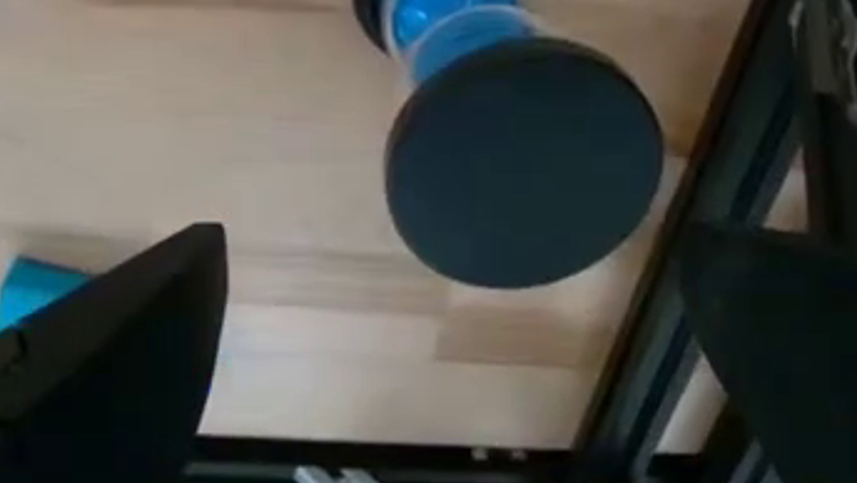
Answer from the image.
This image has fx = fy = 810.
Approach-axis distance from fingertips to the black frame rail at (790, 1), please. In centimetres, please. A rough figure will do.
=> around 11 cm
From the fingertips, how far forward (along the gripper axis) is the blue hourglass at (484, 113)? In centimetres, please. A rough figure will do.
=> around 2 cm
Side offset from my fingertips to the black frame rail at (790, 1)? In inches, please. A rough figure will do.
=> right 4 in
